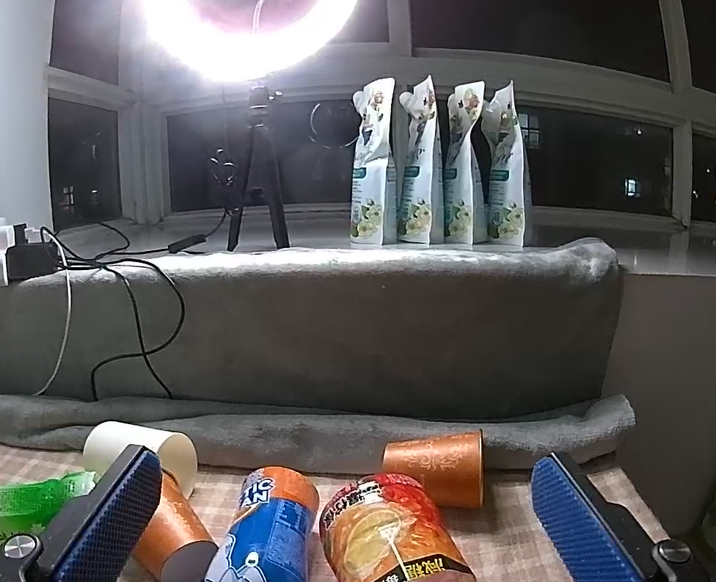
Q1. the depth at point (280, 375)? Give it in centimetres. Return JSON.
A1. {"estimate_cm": 45.2}

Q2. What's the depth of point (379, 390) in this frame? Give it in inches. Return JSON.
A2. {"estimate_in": 17.8}

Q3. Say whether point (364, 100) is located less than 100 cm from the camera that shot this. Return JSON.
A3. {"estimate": true}

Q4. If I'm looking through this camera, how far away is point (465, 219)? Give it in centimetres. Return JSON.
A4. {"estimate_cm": 59.0}

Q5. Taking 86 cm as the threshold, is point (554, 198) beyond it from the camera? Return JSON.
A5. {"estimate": true}

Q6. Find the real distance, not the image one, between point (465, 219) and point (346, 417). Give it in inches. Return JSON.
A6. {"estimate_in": 12.3}

